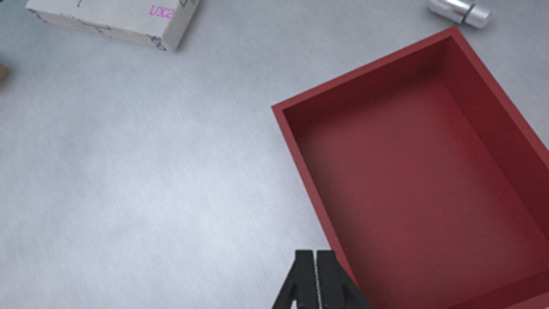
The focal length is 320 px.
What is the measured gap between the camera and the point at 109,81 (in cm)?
27.2

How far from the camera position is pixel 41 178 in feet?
0.84

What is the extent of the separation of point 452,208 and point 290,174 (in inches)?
3.92

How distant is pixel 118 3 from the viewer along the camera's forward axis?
0.27 meters

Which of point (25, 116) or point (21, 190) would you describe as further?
point (25, 116)

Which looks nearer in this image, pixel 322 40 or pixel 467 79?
pixel 467 79

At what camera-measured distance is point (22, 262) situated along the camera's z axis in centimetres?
23.7

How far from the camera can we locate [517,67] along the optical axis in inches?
8.27

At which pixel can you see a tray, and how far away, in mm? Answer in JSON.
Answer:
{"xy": [425, 179], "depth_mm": 197}

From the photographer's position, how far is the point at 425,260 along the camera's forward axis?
0.18 m

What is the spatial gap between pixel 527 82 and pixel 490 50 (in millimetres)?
31

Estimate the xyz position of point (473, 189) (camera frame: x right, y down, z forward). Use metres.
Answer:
(0.117, 0.021, 0.191)

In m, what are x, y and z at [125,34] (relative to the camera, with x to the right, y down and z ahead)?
(-0.124, -0.099, 0.268)

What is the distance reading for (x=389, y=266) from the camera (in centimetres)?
18.7

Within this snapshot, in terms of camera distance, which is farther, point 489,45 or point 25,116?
point 25,116

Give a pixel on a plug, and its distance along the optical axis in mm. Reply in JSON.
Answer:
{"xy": [462, 11], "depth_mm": 214}

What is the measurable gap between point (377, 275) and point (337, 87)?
0.11m

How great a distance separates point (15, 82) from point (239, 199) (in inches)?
9.59

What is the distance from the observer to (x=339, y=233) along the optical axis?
198 mm
